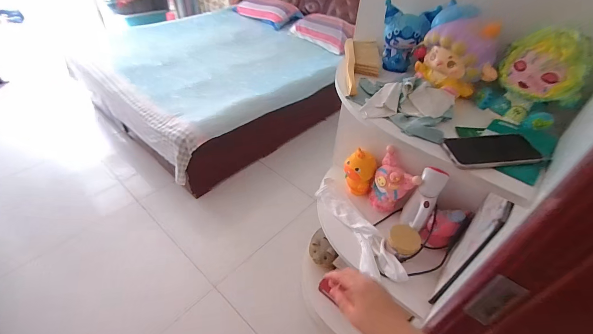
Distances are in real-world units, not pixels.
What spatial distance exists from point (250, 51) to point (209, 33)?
1.746ft

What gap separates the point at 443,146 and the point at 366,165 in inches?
18.98

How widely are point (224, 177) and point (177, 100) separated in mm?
549

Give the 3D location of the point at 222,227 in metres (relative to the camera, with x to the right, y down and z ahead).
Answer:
(-0.449, 0.370, 1.765)

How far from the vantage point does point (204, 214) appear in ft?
5.890

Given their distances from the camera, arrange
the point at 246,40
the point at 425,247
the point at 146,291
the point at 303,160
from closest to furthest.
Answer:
the point at 425,247 → the point at 146,291 → the point at 303,160 → the point at 246,40

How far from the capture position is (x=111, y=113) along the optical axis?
200.7cm

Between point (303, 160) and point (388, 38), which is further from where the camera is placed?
point (303, 160)

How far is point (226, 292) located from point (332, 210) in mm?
807

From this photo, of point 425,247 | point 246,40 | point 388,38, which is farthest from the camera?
point 246,40

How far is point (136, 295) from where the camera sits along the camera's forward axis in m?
1.318

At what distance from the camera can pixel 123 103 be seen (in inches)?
69.61

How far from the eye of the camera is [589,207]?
1.133 feet

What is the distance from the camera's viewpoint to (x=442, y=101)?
0.615m

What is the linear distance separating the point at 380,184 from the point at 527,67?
20.39 inches

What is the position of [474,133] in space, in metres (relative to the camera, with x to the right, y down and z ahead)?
(0.362, -0.068, 0.587)

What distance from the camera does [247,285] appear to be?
153.5 centimetres

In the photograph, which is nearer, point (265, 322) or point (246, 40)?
point (265, 322)

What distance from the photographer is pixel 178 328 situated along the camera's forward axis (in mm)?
1362

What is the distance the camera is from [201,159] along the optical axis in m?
1.726

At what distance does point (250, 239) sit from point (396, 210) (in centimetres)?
98.2

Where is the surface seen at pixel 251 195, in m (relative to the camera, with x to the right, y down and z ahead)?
(-0.290, 0.186, 1.879)
